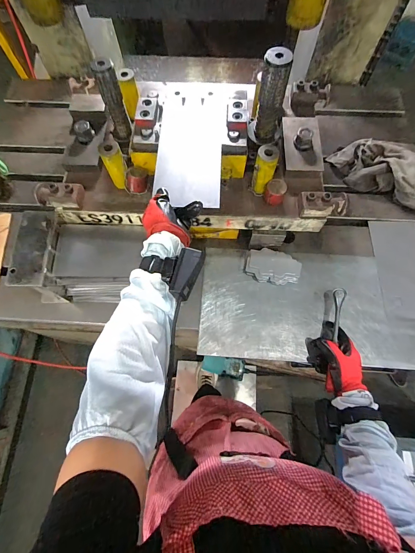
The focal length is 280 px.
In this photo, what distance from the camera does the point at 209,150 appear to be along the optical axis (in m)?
0.534

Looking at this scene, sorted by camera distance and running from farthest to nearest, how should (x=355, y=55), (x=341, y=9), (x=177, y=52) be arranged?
(x=177, y=52) > (x=355, y=55) > (x=341, y=9)

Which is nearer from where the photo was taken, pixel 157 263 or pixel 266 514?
pixel 266 514

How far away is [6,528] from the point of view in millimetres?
1321

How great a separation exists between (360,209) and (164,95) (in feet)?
1.827

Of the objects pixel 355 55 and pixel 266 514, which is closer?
pixel 266 514

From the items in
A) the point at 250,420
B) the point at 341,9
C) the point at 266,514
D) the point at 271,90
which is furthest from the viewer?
the point at 341,9

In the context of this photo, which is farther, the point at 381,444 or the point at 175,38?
the point at 175,38

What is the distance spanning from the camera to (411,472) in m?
1.139

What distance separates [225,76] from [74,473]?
1437 mm

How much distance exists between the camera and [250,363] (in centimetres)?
139.3

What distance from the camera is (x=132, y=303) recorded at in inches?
14.50

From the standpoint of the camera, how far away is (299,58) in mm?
969

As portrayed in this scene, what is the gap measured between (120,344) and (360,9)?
0.999 m

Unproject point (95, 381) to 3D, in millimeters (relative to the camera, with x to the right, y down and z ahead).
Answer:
(-121, 113, 300)

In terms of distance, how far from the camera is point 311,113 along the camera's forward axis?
2.219 ft

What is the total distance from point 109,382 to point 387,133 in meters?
0.984

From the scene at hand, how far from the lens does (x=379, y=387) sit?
1.659 m

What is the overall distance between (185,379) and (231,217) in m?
1.009

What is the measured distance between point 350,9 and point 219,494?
3.524 ft

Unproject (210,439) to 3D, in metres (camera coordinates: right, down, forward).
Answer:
(0.005, 0.292, 0.497)

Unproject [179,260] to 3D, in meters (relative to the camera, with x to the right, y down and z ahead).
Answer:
(-0.038, -0.022, 0.379)

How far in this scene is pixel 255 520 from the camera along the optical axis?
0.229 m
